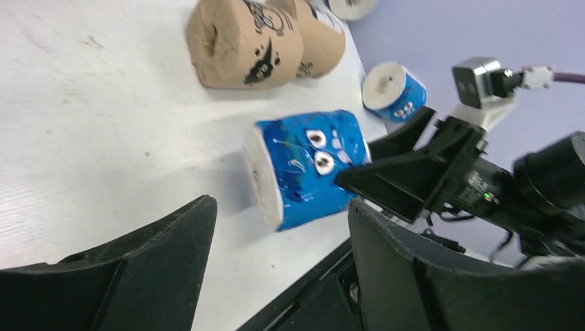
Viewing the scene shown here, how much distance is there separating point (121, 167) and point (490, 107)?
35.4 cm

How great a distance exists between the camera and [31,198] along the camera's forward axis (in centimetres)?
24.6

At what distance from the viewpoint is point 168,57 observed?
1.202 feet

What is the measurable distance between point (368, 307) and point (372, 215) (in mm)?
34

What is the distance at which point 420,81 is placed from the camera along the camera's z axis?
2.172ft

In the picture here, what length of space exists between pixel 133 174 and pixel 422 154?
283 millimetres

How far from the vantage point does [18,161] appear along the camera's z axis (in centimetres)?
24.6

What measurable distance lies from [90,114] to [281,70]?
0.225 meters

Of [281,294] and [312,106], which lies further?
[312,106]

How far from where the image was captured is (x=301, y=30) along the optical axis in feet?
1.377

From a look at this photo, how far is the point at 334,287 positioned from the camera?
18.57 inches

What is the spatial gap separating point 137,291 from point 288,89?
466mm

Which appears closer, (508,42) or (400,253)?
(400,253)

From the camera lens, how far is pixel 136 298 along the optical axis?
0.075 metres

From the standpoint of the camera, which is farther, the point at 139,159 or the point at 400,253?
the point at 139,159

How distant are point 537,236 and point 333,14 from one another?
0.599 metres

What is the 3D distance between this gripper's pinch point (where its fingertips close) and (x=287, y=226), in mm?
132

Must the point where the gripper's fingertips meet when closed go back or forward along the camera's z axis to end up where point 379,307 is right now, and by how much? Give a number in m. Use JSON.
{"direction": "back", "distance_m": 0.052}

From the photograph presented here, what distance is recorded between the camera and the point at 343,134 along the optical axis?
28.1cm

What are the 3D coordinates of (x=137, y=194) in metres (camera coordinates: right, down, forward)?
(-0.157, 0.026, 0.304)

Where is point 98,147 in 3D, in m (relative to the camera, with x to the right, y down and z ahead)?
(-0.188, -0.021, 0.290)

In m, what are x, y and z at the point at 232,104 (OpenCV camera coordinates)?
(-0.082, -0.091, 0.418)

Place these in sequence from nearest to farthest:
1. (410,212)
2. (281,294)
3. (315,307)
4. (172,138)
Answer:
(410,212) → (172,138) → (281,294) → (315,307)

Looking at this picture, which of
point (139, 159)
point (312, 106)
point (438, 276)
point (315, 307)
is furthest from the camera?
point (312, 106)

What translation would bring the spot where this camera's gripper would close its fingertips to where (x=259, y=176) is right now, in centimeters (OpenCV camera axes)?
(-2.5, -1.0, 13.7)

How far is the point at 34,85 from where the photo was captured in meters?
0.266

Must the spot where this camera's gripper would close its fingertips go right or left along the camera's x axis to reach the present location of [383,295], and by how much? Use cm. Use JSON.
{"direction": "right", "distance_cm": 3.4}
